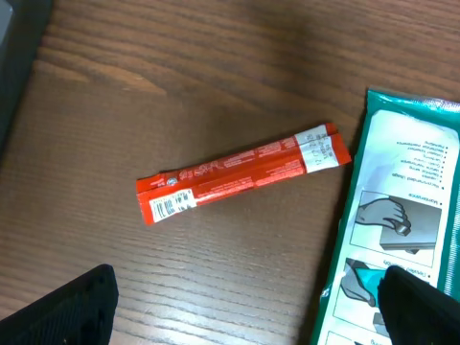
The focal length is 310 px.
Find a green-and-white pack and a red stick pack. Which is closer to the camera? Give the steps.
Green-and-white pack: pixel (447, 217), depth ~ 19.9 cm
Red stick pack: pixel (180, 190), depth ~ 22.9 cm
Depths: 19.9 < 22.9
Answer: green-and-white pack
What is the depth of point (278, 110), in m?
0.242
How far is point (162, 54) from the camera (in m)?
0.245
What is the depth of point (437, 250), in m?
0.194
